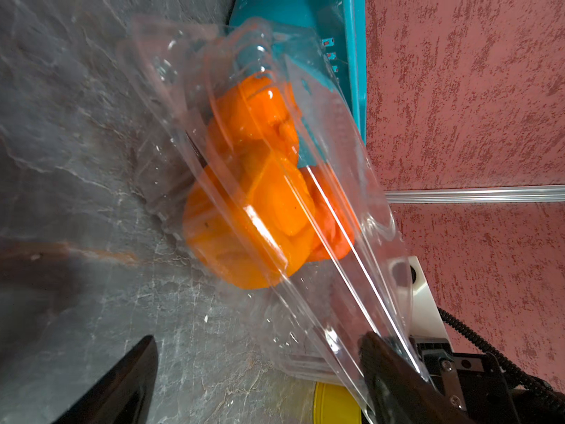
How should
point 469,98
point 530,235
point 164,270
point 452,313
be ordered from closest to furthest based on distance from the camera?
point 164,270
point 469,98
point 452,313
point 530,235

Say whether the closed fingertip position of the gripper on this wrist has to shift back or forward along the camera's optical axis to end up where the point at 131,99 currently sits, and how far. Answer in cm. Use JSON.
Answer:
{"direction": "forward", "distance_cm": 2.5}

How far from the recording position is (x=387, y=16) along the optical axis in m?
0.475

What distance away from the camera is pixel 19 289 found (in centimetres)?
7.8

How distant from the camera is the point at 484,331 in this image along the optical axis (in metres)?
0.683

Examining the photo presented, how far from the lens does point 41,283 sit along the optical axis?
8.4 cm

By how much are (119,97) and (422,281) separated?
0.276m

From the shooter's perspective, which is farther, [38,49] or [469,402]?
[469,402]

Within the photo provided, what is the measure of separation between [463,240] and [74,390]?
96.7 centimetres

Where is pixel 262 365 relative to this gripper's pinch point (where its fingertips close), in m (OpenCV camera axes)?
(-0.016, 0.121, 0.186)

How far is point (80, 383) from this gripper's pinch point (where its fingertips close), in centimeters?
8.3

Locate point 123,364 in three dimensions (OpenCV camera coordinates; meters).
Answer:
(-0.052, 0.046, 0.072)

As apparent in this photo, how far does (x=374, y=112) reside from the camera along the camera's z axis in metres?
0.655

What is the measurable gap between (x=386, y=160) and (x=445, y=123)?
0.180 meters

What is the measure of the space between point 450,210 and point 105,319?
100.0 cm

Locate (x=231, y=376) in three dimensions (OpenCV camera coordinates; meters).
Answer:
(-0.048, 0.142, 0.217)

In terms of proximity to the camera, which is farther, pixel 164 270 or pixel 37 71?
pixel 164 270

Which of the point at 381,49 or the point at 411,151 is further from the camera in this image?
the point at 411,151

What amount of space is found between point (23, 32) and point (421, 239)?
0.955 metres

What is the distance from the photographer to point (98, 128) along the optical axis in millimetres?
104

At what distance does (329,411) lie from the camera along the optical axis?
0.530 metres

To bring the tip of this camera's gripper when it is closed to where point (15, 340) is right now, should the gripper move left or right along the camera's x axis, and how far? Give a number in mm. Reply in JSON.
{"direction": "left", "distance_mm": 88}

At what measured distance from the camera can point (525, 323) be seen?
2.204 feet

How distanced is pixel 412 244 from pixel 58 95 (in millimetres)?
928

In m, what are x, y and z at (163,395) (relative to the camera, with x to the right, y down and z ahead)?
(-0.074, 0.107, 0.142)

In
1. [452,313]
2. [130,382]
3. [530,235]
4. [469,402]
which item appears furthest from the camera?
[530,235]

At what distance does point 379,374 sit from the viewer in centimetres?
8.6
